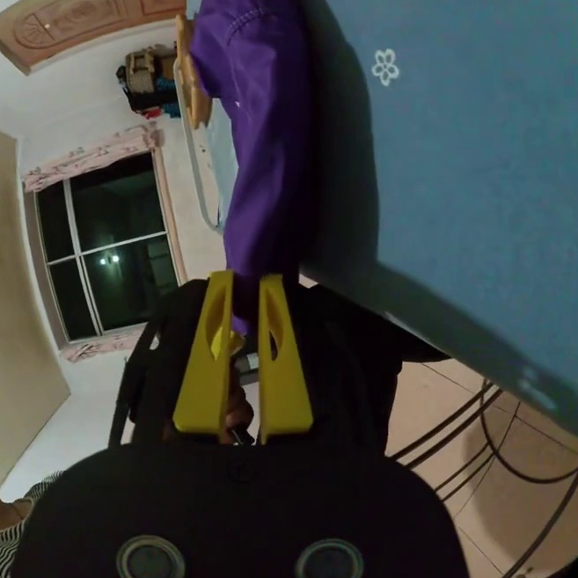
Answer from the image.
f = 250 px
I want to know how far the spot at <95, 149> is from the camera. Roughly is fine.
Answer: 2.2 m.
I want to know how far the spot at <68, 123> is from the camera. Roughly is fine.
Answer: 2.0 m.
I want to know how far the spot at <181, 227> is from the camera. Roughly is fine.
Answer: 2.9 m.
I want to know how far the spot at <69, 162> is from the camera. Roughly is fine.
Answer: 2.2 m.
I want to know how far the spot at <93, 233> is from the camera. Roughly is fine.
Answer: 2.7 m.
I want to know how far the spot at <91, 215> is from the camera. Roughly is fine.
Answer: 2.7 m.
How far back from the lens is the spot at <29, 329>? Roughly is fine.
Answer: 2.1 m.
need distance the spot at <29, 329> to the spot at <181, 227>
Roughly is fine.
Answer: 2.7 m.
